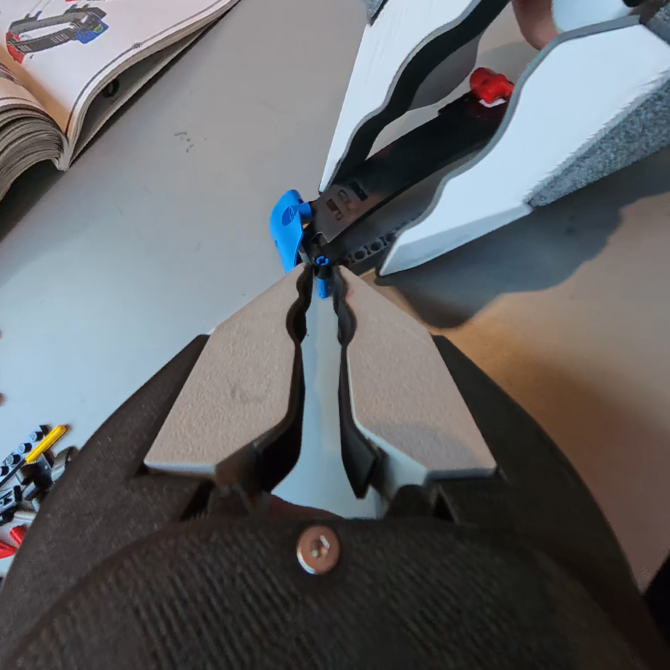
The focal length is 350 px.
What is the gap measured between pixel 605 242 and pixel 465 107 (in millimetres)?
79

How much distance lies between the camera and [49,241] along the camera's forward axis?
0.202 meters

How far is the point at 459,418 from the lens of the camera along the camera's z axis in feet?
0.250

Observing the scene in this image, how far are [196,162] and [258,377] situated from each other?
0.541 ft

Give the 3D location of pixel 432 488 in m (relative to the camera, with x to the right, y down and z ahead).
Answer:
(0.017, 0.026, 0.065)

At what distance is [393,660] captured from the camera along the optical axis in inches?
1.76

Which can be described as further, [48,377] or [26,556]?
[48,377]

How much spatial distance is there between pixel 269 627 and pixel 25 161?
26.3 centimetres

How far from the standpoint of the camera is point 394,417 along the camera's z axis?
0.249 ft

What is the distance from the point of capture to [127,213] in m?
0.195

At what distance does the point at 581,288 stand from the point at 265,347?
12.9cm

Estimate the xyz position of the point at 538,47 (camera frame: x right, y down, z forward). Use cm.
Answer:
(7.5, -10.6, 12.3)

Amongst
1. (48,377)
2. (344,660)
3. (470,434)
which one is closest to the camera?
(344,660)

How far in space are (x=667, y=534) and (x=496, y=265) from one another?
10.6 cm

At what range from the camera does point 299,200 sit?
149mm

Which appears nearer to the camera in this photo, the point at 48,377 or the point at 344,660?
the point at 344,660

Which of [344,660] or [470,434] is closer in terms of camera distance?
[344,660]

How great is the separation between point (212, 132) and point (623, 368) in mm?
226

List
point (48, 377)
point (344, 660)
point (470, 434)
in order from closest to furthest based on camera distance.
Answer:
point (344, 660) → point (470, 434) → point (48, 377)

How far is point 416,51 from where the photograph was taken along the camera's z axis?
0.103 metres

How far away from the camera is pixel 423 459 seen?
69 mm

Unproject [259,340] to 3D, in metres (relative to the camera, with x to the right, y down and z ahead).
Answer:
(-0.020, 0.001, 0.093)

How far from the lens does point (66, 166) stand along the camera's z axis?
0.677ft
